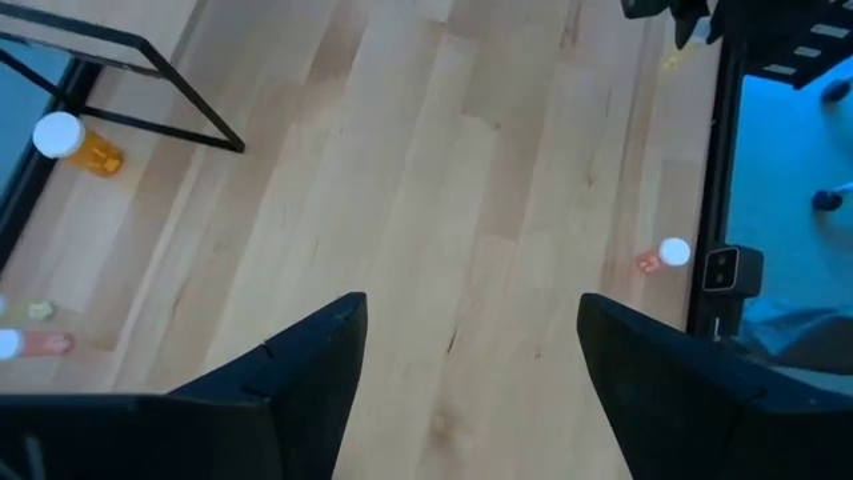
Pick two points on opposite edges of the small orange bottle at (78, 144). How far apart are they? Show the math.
True span ≈ 3.9 cm
Edges: (72, 163), (85, 126)
Apparent span = √((85 − 72)² + (163 − 126)²) = 39 px
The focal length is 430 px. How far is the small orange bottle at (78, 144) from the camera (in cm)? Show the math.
Distance from the camera = focal length × true span / apparent span = 430 × 3.9 / 39 = 43.0 cm
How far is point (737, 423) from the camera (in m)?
0.058
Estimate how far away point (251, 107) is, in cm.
49.9
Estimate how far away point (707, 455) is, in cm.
6.3
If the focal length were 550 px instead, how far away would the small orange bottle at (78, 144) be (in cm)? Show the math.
Distance from the camera = focal length × true span / apparent span = 550 × 3.9 / 39 = 55.0 cm
